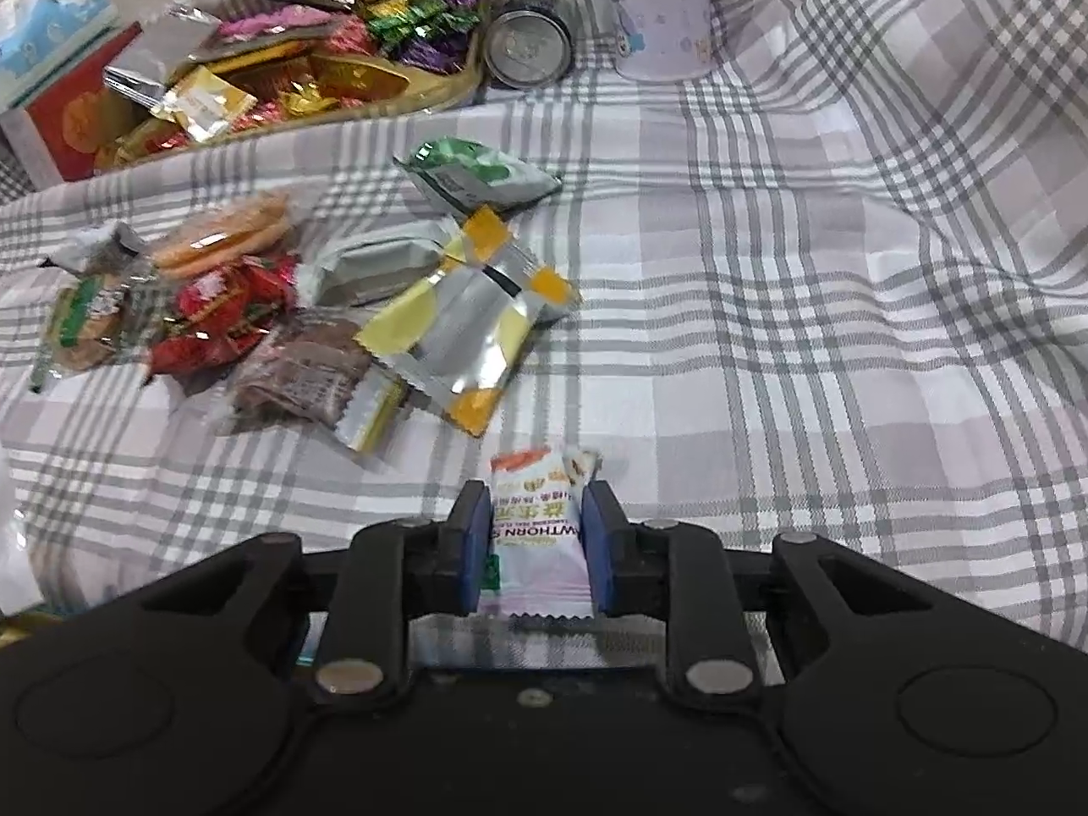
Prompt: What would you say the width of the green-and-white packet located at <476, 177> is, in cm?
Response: 3.4 centimeters

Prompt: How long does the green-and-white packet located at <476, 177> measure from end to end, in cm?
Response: 6.6 centimeters

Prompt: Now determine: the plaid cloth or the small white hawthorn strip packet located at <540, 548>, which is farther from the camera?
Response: The plaid cloth

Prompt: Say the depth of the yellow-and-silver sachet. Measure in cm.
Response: 21.9 centimeters

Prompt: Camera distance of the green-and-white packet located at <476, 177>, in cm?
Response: 26.2 centimeters

